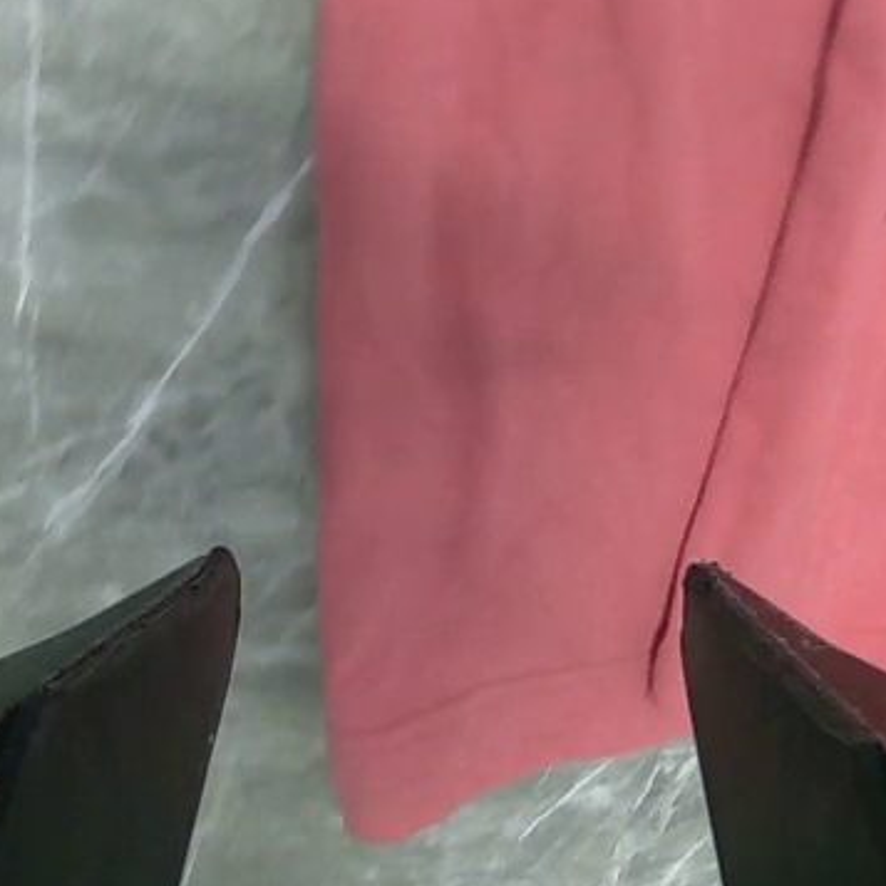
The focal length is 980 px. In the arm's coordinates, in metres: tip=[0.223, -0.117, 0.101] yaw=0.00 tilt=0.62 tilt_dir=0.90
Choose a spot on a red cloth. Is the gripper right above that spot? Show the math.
Red cloth: pixel (711, 155)
Where the gripper would land: (314, 396)
Gap right in the image ≈ 0.102 m
Gap up in the image ≈ 0.052 m
Image right, in the arm's axes = (cos(yaw), sin(yaw)) = (cos(0.00), sin(0.00)) = (1.000, 0.000)
Image up, in the arm's axes = (-sin(yaw), cos(yaw)) = (0.000, 1.000)
Move = gap right * image right + gap up * image up = 0.102 * (1.000, 0.000) + 0.052 * (0.000, 1.000) = (0.102, 0.052) m
New position = tip + move = (0.223, -0.117) + (0.102, 0.052) = (0.325, -0.065) m
Distance to move = sqrt(0.102^2 + 0.052^2) = 0.114 m
Lined up (within 0.02 m)? 0.114 >= 0.02, so no
